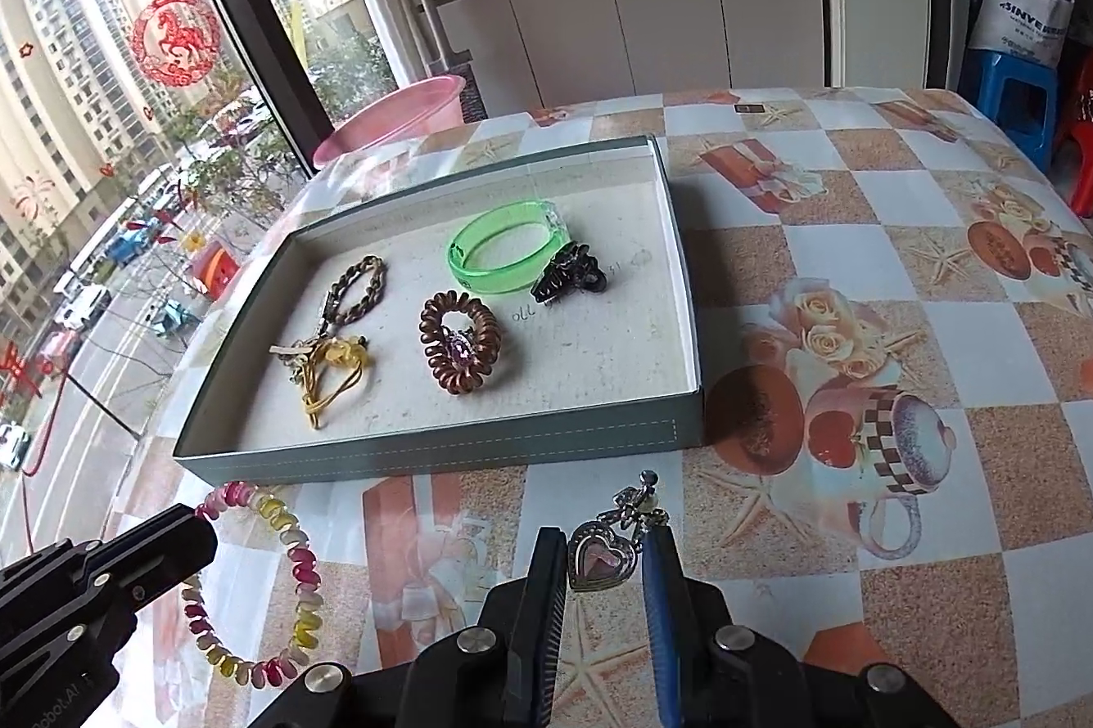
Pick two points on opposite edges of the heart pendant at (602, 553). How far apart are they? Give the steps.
Real size ≈ 1.7 cm
Edge pixels: (602, 524), (602, 589)
Size in the image = 589 - 524 = 65 px
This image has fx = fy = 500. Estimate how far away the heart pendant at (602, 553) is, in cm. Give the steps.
Distance = focal length * real size / size in the image = 500 * 1.7 / 65 = 13.1 cm
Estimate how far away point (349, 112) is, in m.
1.159
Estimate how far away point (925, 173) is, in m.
0.270
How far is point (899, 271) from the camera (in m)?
0.228
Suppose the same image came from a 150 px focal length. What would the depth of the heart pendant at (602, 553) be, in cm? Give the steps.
Distance = focal length * real size / size in the image = 150 * 1.7 / 65 = 3.9 cm
